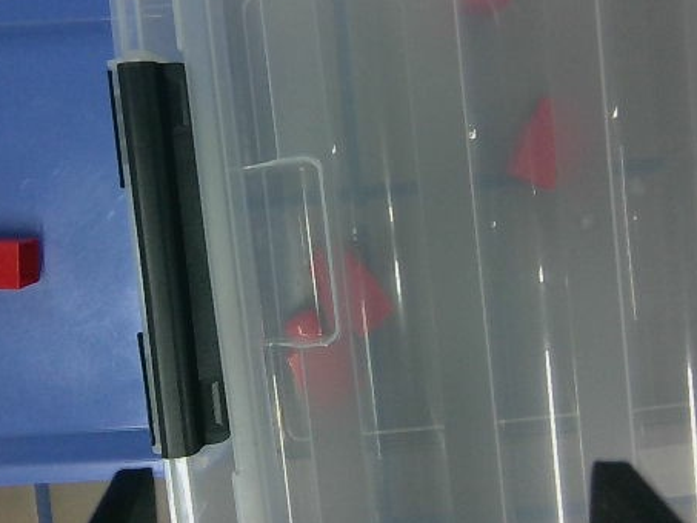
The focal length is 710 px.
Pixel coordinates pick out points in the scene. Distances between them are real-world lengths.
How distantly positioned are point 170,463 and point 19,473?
0.239m

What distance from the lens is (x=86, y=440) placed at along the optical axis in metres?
0.492

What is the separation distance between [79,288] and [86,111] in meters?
0.121

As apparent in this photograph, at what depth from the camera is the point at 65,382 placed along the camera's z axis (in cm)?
49.1

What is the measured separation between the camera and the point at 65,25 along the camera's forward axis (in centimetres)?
45.7

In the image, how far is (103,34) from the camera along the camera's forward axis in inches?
18.15

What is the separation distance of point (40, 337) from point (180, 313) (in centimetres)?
23.9

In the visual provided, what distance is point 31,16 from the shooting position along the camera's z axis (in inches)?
17.65

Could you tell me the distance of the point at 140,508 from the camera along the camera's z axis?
0.133 meters

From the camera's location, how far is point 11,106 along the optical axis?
465 mm

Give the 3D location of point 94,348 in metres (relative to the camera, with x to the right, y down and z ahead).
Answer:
(-0.176, 0.060, 0.489)

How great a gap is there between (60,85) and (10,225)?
0.333 feet

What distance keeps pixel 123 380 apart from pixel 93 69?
0.213 metres

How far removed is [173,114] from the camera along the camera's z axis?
30.2 cm

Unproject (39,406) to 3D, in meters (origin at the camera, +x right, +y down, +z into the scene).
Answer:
(-0.215, 0.101, 0.493)

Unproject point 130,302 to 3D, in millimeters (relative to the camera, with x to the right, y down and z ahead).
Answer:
(-150, 28, 486)

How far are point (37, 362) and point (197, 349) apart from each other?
24.3 centimetres

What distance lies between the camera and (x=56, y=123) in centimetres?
46.8
